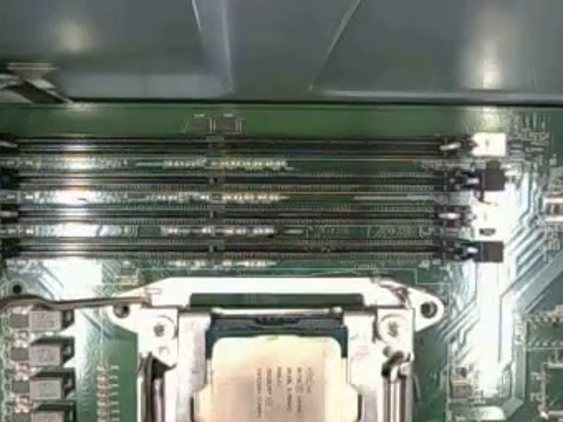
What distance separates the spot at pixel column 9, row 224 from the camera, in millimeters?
192 mm
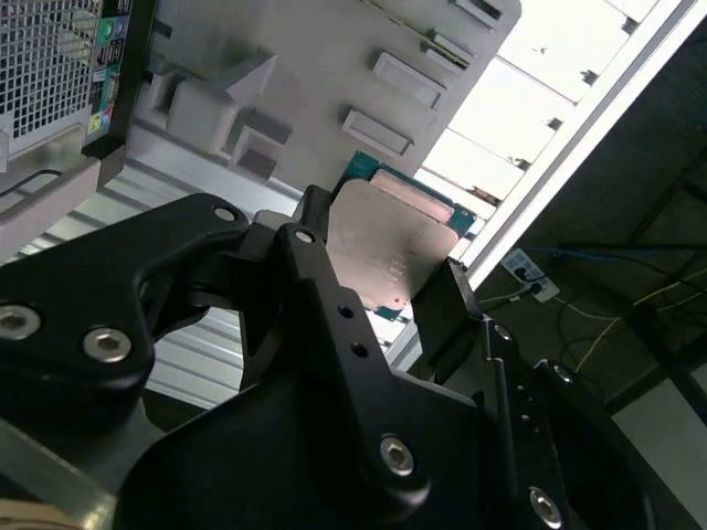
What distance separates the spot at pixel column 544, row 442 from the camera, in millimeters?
83 mm
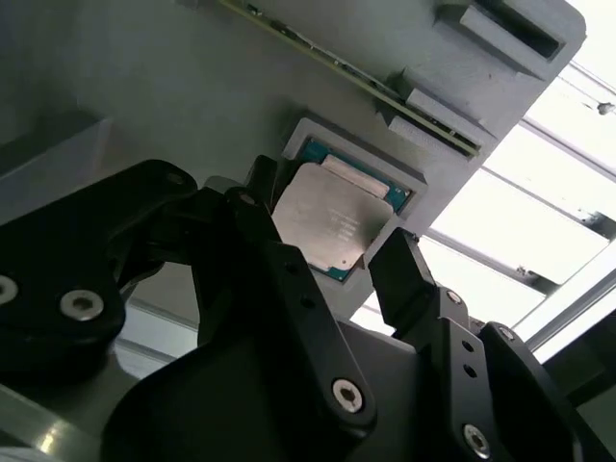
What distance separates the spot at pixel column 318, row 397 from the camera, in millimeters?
61 mm
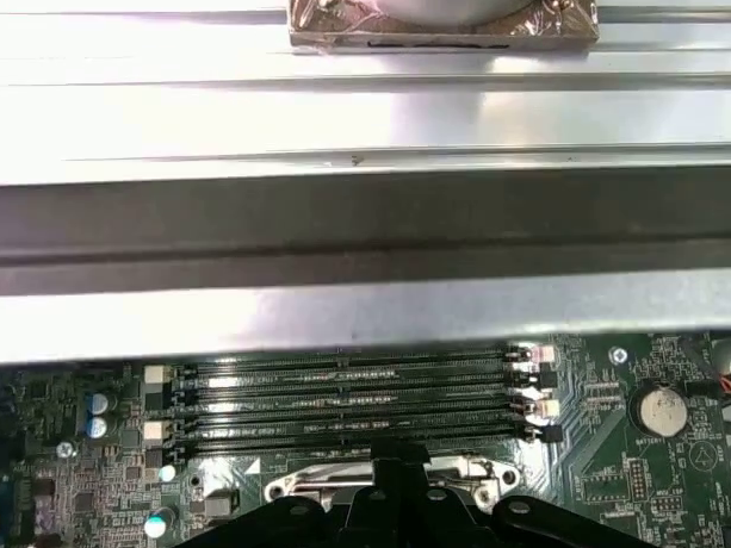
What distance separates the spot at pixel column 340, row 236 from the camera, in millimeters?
178 mm
